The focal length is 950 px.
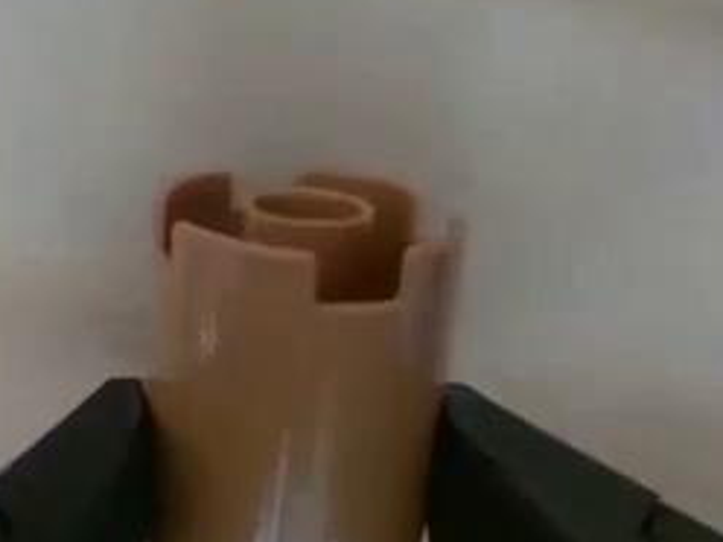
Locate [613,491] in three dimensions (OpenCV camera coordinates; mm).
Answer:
(20, 18, 82)

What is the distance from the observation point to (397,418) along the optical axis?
0.289 ft

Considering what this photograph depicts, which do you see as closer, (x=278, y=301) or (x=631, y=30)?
(x=278, y=301)

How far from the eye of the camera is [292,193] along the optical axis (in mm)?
96

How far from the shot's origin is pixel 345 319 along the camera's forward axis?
8.3cm

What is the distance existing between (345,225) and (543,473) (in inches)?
1.08

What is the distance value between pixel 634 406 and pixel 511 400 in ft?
0.049

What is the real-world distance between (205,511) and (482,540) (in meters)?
0.025

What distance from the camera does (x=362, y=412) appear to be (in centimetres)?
8.6

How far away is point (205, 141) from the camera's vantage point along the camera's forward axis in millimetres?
97

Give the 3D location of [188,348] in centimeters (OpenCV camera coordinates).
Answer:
(-1.6, 0.7, 8.5)

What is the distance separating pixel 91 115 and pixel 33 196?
1.1cm

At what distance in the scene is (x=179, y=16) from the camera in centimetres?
9.3

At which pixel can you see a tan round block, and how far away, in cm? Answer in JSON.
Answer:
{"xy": [304, 359], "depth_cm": 8.3}

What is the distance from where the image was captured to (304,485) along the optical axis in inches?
3.37

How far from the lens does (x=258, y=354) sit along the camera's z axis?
0.271 feet
